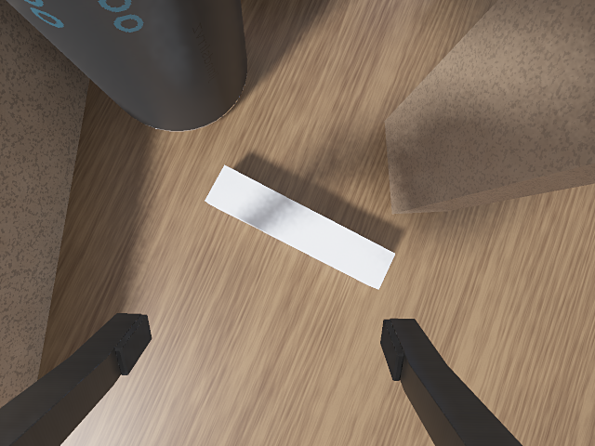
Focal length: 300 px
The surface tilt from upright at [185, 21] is 0°.
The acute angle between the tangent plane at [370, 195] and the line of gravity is 90°.
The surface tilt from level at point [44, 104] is 90°.
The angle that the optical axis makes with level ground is 83°.
